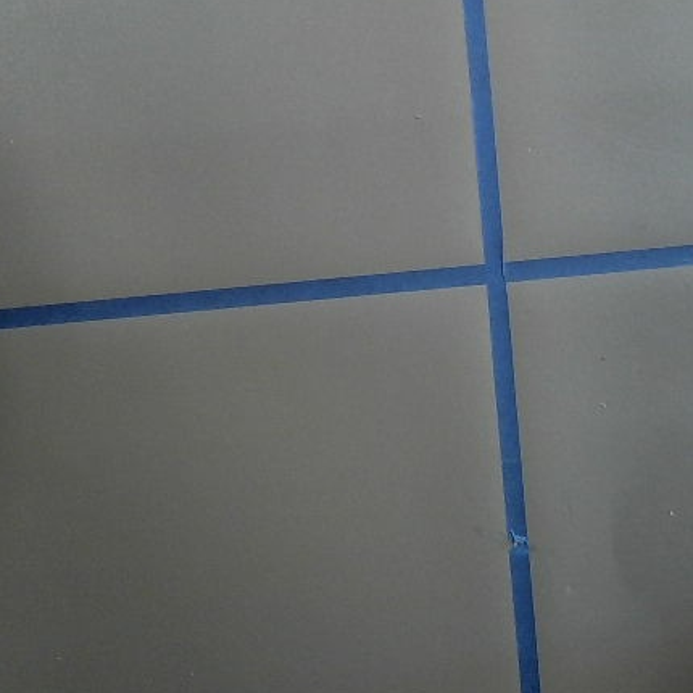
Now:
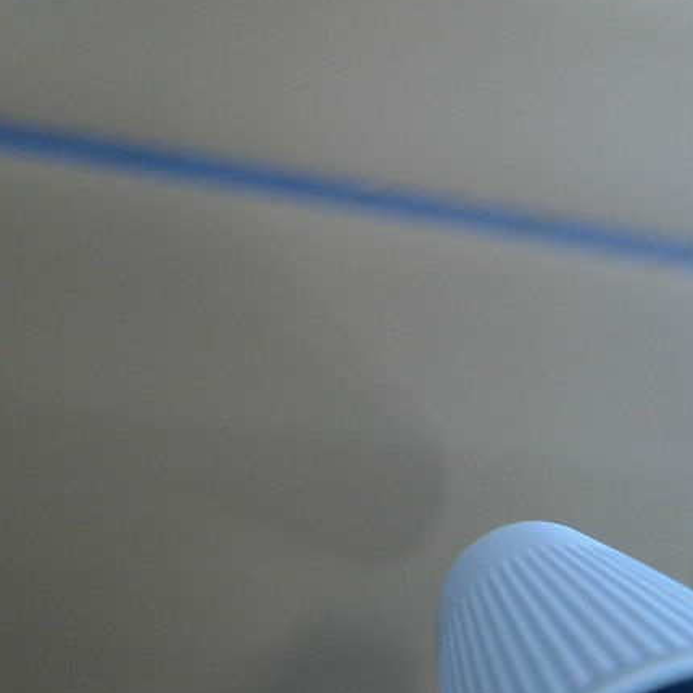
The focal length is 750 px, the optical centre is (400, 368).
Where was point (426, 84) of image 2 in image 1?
out of view
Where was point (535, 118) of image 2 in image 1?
out of view
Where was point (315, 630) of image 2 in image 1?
out of view
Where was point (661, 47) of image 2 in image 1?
out of view
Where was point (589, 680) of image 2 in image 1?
out of view
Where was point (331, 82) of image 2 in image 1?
out of view
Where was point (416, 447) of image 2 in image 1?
out of view
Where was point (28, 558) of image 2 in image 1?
out of view
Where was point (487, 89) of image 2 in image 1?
out of view
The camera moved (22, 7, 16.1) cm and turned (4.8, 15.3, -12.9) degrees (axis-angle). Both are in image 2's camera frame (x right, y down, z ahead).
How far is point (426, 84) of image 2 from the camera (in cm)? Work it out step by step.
In image 1: out of view, so can't triangulate
Depth by eye: about 27.3 cm
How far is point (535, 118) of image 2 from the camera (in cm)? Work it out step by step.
In image 1: out of view, so can't triangulate
Depth by eye: about 28.4 cm
